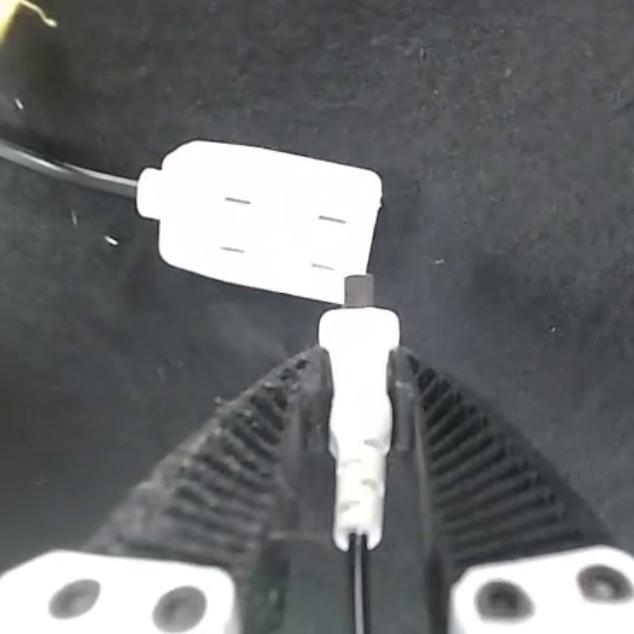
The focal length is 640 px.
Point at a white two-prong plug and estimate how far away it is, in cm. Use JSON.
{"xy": [360, 405], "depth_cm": 12.6}
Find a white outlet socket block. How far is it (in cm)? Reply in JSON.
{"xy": [265, 221], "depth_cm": 14.4}
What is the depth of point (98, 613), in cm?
7.1
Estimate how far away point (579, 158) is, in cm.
15.6
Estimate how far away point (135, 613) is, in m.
0.071
